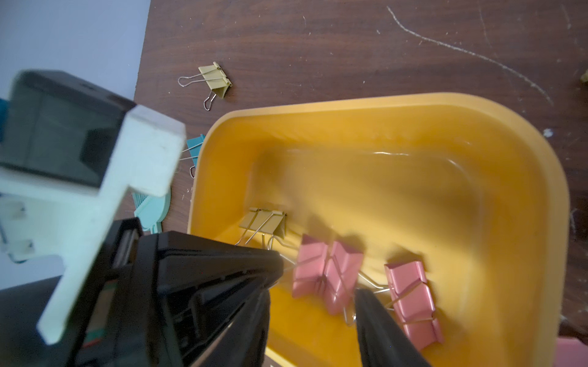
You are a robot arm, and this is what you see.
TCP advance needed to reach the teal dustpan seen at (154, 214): 24.1 cm.
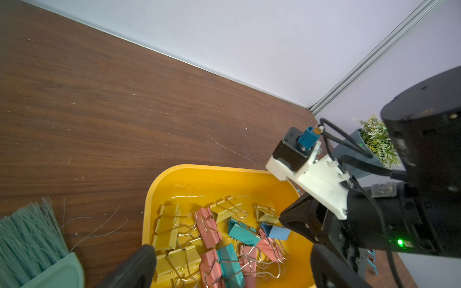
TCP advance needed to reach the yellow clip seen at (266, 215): 15.5 cm.
